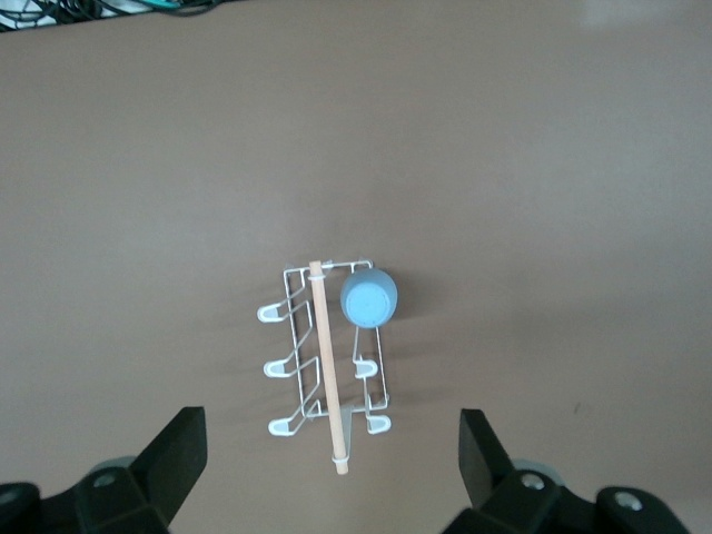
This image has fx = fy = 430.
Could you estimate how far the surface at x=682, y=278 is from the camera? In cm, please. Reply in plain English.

65.6 cm or so.

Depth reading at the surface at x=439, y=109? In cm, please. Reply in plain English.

Depth: 64.3 cm.

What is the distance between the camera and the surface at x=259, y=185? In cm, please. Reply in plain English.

65.4 cm or so.

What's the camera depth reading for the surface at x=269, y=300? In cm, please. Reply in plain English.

Estimated at 66.5 cm.

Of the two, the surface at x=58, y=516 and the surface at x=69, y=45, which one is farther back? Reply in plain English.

It's the surface at x=69, y=45.

